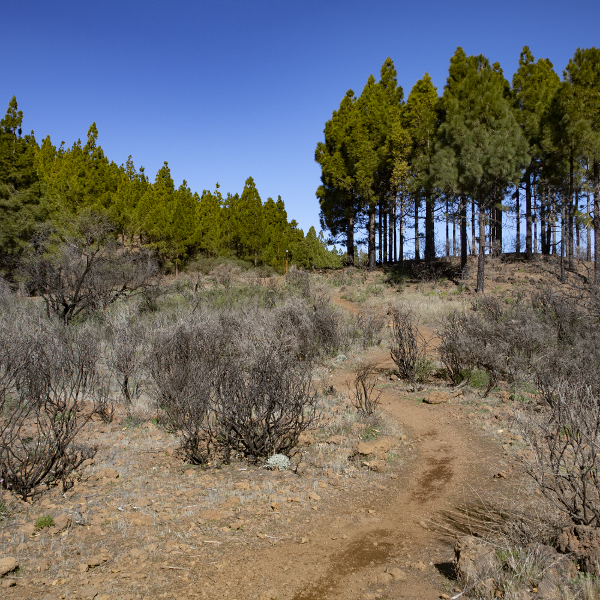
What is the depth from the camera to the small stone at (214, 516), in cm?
445.3
